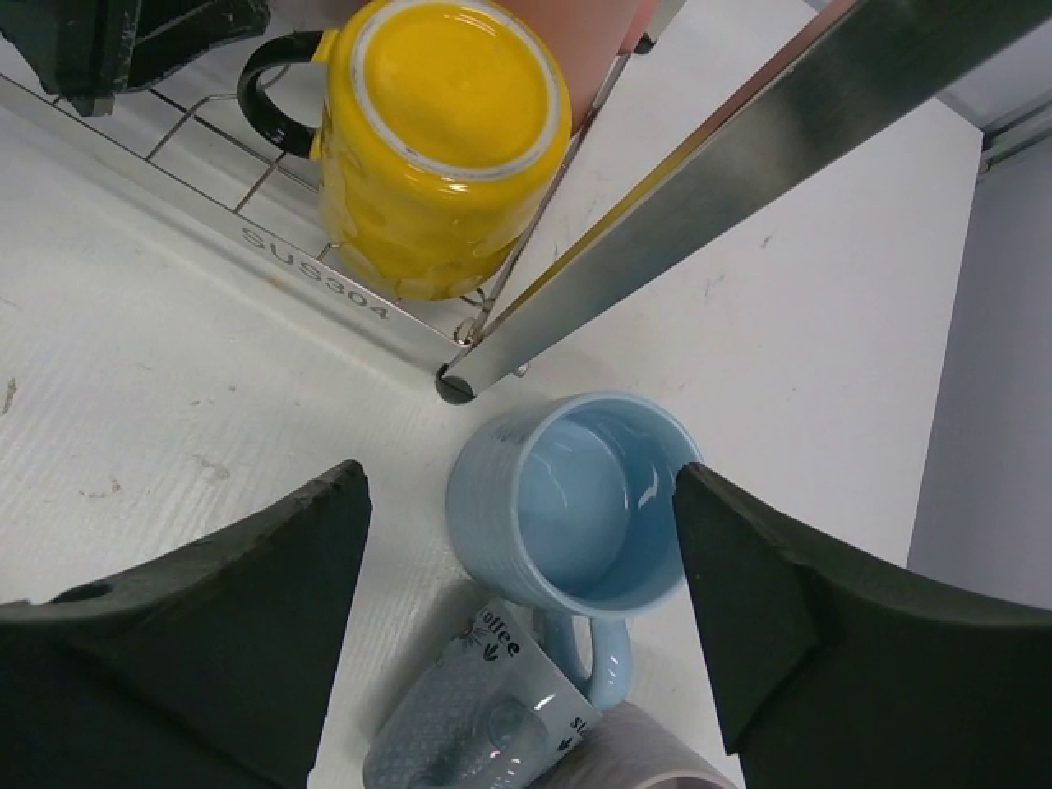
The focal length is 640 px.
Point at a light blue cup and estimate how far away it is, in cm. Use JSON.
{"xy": [561, 518], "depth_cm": 32.8}
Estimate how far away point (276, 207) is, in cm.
31.5
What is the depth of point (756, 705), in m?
0.099
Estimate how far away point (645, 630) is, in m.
0.343
